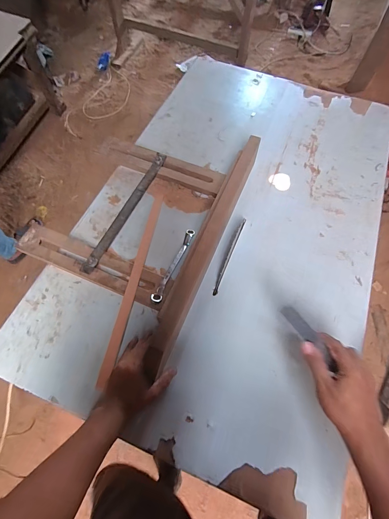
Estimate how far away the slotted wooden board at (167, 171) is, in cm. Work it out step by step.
Edge pixels: (100, 146), (220, 188)
Actual span ≈ 36.5 cm
Span in the image = √((220 − 100)² + (188 − 146)²) = 127 px
Focal length ≈ 290 px
Depth = focal length × actual span ÷ span in the image = 290 × 36.5 ÷ 127 = 83.3 cm
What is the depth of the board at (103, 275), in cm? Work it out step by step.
Edge pixels: (18, 231), (154, 289)
Actual span ≈ 35.1 cm
Span in the image = √((154 − 18)² + (289 − 231)²) = 148 px
Depth = focal length × actual span ÷ span in the image = 290 × 35.1 ÷ 148 = 68.8 cm
